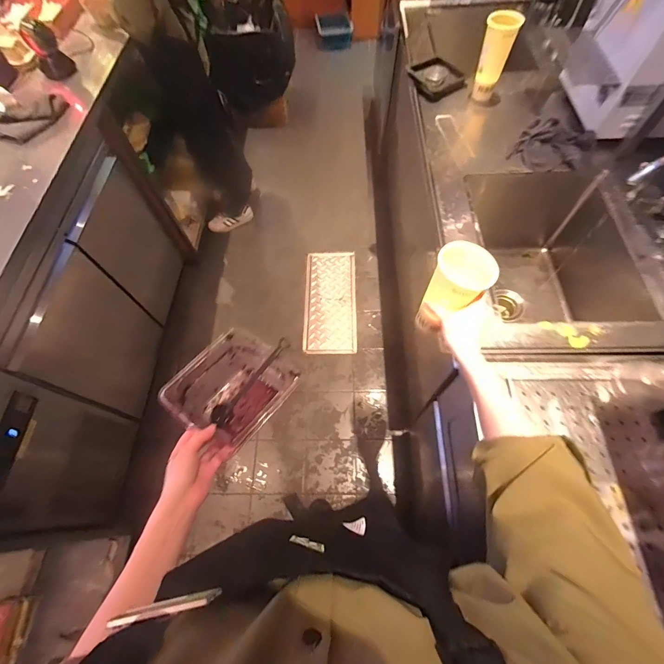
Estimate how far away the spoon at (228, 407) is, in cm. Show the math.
Opposite edges: (285, 340), (213, 424)
Physical span across the view ~ 18.6 cm
Span in the image = sqrt((285 - 213)**2 + (424 - 340)**2) = 111 px
Focal length ~ 340 px
Distance from the camera = focal length * physical span / span in the image = 340 * 18.6 / 111 = 57.0 cm
